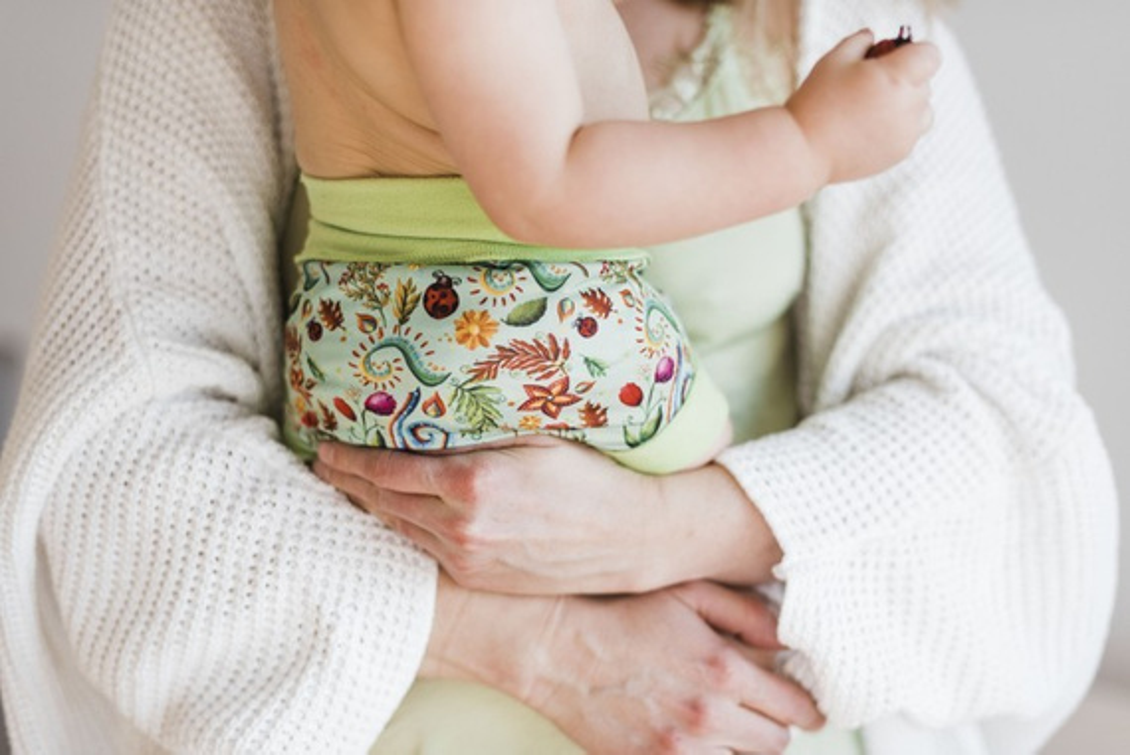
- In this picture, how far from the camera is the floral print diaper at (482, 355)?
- 102.1 cm
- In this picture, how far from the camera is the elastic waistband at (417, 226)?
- 104.2 cm
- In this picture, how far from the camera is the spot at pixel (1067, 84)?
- 141.2 cm
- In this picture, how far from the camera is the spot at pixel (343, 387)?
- 106.3 cm
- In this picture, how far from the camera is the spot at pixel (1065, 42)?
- 140.3 cm
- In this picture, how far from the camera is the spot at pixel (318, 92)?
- 104.9 cm
